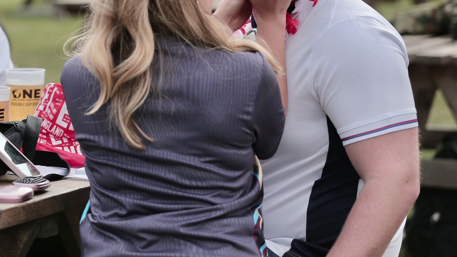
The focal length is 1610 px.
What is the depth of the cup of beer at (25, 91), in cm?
577.7
